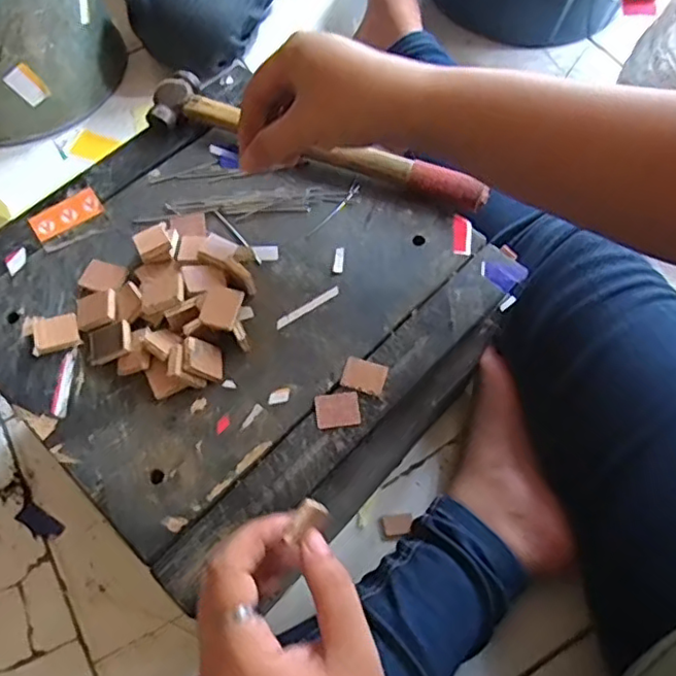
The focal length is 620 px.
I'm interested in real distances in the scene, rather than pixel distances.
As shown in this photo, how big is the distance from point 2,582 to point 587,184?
52.3cm

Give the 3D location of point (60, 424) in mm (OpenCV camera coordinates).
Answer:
(-156, 48, 350)

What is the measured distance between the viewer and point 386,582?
437mm

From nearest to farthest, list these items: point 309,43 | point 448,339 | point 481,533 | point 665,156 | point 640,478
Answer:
point 665,156
point 309,43
point 448,339
point 640,478
point 481,533

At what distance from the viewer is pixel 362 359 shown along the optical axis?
0.367 m

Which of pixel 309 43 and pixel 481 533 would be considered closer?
pixel 309 43

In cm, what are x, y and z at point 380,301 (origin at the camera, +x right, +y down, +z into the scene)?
(2.7, -2.3, 38.7)

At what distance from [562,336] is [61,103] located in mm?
595

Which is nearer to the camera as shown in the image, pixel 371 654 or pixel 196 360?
pixel 371 654

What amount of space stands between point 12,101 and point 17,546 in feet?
1.531

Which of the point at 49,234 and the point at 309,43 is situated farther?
the point at 49,234

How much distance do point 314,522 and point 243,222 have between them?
21.5cm

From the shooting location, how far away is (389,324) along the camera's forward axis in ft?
1.243

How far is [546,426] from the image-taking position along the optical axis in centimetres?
47.9

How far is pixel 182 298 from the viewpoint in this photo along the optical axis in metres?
0.360

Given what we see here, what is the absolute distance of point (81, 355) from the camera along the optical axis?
36.8cm

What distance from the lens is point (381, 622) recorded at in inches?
16.24

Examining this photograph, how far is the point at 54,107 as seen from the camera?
2.292ft

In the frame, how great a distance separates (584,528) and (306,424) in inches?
9.11

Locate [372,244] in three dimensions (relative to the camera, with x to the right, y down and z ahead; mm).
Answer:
(22, -61, 405)

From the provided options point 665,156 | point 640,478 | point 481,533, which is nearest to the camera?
point 665,156

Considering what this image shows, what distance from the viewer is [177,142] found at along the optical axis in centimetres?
44.2

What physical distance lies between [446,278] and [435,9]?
59.0 centimetres
